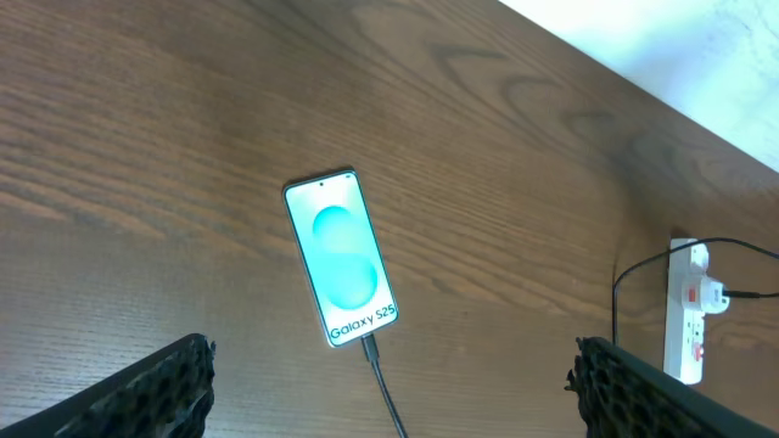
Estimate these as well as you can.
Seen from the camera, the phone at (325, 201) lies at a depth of 34.9 centimeters.
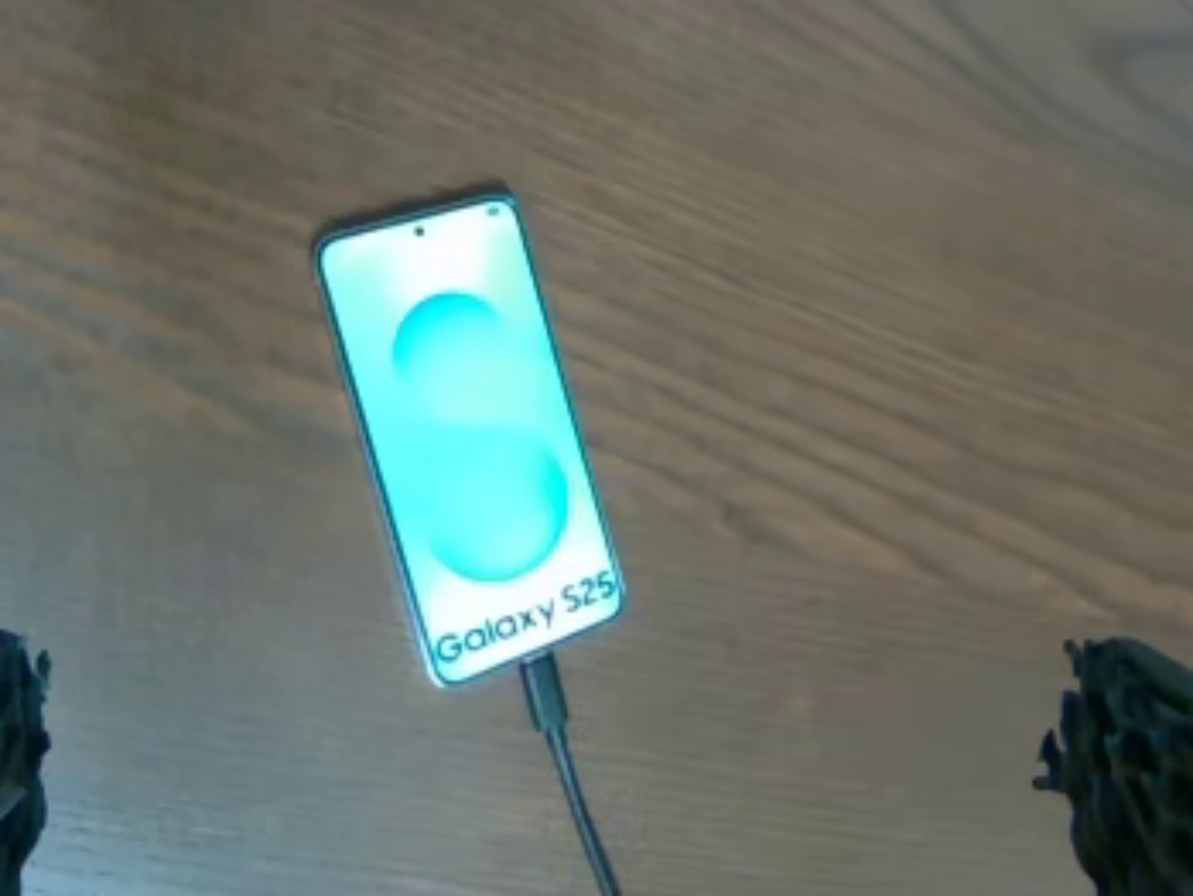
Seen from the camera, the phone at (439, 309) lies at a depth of 35.4 centimeters.
